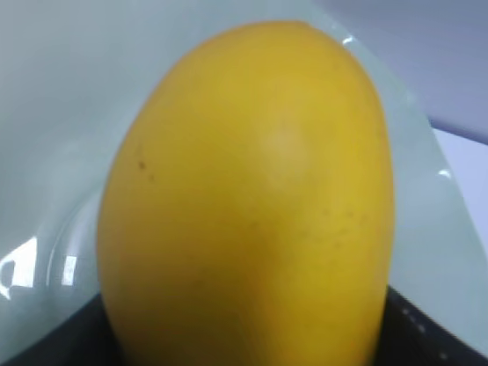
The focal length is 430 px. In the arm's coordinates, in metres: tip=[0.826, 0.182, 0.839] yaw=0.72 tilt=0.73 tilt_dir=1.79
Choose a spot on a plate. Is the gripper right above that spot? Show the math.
Plate: pixel (27, 131)
Where the gripper would land: (246, 309)
Error right in the image ≈ -0.064 m
Error up in the image ≈ 0.062 m
Image right, in the arm's axes = (cos(yaw), sin(yaw)) = (cos(0.72), sin(0.72)) = (0.752, 0.659)
Image up, in the arm's axes = (-sin(yaw), cos(yaw)) = (-0.659, 0.752)
Move = error right * image right + error up * image up = -0.064 * (0.752, 0.659) + 0.062 * (-0.659, 0.752) = (-0.089, 0.004) m
Target = tip + move = (0.826, 0.182) + (-0.089, 0.004) = (0.737, 0.186) m
Length of the move = sqrt((-0.089)^2 + 0.004^2) = 0.089 m
Lined up (within 0.02 m)? 0.089 >= 0.02, so no
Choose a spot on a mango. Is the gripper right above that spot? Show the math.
Mango: pixel (247, 229)
Where the gripper would land: (246, 309)
Error right in the image ≈ -0.021 m
Error up in the image ≈ 0.013 m
Image right, in the arm's axes = (cos(yaw), sin(yaw)) = (cos(0.72), sin(0.72)) = (0.752, 0.659)
Image up, in the arm's axes = (-sin(yaw), cos(yaw)) = (-0.659, 0.752)
Move = error right * image right + error up * image up = -0.021 * (0.752, 0.659) + 0.013 * (-0.659, 0.752) = (-0.024, -0.004) m
Target = tip + move = (0.826, 0.182) + (-0.024, -0.004) = (0.802, 0.178) m
Length of the move = sqrt((-0.024)^2 + (-0.004)^2) = 0.024 m
Lined up (within 0.02 m)? 0.024 >= 0.02, so no
